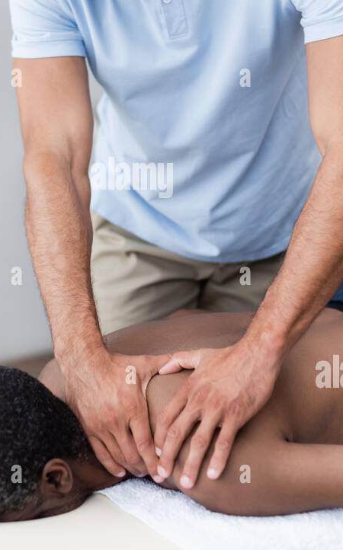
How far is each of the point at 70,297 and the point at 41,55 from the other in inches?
17.1

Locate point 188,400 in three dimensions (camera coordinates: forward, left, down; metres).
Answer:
(1.34, -0.02, 0.15)

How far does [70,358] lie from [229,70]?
0.53 metres

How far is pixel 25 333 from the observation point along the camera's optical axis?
3.51m

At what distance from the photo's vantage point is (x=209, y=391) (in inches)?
52.6

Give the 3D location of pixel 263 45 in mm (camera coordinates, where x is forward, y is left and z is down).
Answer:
(1698, -139, -348)

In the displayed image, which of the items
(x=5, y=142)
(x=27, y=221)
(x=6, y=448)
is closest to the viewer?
(x=6, y=448)

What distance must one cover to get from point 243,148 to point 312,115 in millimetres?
256

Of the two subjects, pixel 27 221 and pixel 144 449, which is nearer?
pixel 144 449

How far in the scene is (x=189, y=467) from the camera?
1.33 meters

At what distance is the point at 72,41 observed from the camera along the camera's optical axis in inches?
69.0

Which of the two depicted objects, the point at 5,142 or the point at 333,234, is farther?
the point at 5,142

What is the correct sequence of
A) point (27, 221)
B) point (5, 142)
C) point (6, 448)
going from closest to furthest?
point (6, 448)
point (27, 221)
point (5, 142)

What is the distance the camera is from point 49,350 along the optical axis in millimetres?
3577

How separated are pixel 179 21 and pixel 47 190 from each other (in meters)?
0.32

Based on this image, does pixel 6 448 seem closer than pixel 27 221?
Yes

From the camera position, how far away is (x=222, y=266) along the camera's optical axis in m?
1.92

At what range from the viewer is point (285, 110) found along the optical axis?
184 centimetres

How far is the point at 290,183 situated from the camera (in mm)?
1886

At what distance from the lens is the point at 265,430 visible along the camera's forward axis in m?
1.37

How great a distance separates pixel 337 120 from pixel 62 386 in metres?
0.51

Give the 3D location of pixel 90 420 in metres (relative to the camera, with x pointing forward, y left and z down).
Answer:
(1.38, 0.10, 0.18)

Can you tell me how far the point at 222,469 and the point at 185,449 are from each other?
0.19 ft
